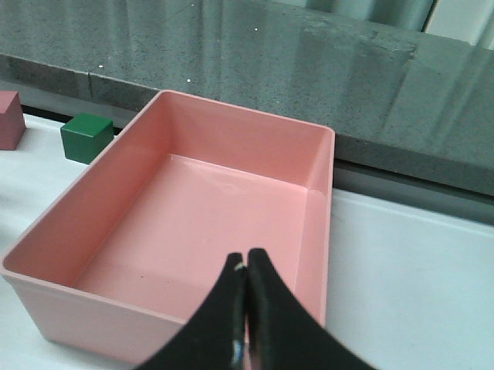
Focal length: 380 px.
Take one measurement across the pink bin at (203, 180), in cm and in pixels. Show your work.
True size: about 24.8 cm
Edges: (36, 221), (328, 235)
Size in the image = sqrt((328 - 36)^2 + (235 - 221)^2) = 292 px
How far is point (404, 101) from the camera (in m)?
0.622
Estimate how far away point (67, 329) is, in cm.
30.5
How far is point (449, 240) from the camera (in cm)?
51.2
